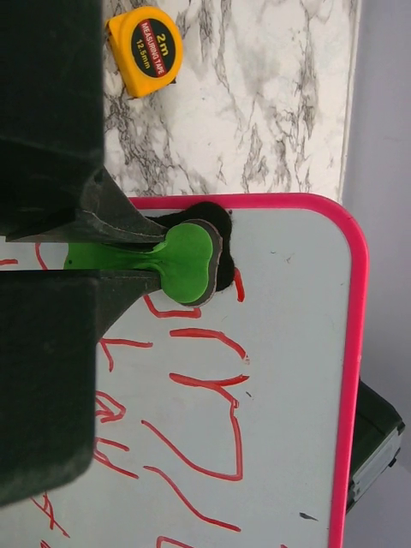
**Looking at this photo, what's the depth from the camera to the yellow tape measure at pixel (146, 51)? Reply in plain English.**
266 mm or so.

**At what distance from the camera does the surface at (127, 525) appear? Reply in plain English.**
Maybe 209 mm.

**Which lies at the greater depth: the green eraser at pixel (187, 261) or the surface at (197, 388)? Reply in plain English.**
The surface at (197, 388) is deeper.

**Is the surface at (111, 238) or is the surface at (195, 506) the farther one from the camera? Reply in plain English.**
It's the surface at (195, 506).

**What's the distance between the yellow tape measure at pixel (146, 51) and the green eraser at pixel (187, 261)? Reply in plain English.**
Roughly 226 mm.

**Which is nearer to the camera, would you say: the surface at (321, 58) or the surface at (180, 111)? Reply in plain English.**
The closer one is the surface at (180, 111).

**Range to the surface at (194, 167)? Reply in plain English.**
359 mm.

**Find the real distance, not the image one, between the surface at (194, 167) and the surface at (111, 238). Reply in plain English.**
Around 290 mm, point to point.

